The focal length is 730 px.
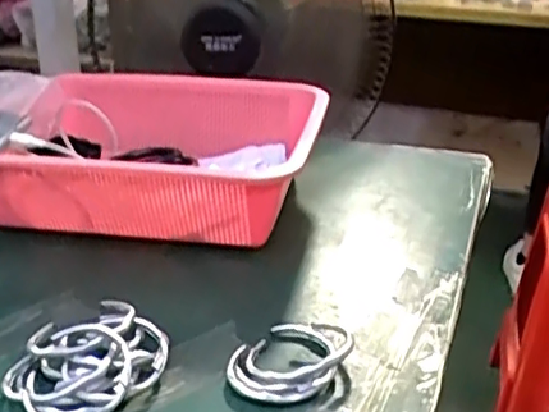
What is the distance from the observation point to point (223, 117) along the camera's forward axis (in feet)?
2.28

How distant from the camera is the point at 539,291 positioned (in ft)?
4.03

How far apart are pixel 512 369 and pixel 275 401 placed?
3.468 ft

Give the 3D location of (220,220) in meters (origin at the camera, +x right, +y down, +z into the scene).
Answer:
(-0.041, 0.011, 0.557)

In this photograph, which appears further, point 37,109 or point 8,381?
point 37,109

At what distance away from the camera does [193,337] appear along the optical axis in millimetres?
481

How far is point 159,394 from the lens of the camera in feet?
1.42

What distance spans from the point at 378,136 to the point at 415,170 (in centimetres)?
120.9

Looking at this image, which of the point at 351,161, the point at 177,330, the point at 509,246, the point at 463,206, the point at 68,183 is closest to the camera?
the point at 177,330

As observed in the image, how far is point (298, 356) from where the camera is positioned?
459 mm

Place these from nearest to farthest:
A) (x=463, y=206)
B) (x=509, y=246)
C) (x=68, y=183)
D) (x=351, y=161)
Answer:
(x=68, y=183) < (x=463, y=206) < (x=351, y=161) < (x=509, y=246)

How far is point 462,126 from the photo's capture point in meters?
2.00

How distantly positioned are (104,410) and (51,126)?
11.68 inches

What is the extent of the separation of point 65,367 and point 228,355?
0.323 feet

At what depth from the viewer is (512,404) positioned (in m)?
1.31

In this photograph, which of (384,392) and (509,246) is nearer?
(384,392)

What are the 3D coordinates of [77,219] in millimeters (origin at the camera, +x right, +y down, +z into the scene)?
(-158, 11, 585)

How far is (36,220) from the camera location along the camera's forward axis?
59.3cm

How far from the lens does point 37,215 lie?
0.59 meters

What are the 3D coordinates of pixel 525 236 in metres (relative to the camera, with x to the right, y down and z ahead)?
(0.617, 0.074, 1.794)

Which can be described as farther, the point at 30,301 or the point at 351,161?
the point at 351,161

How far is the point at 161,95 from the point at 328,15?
24.0 cm

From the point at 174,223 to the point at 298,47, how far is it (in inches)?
15.50
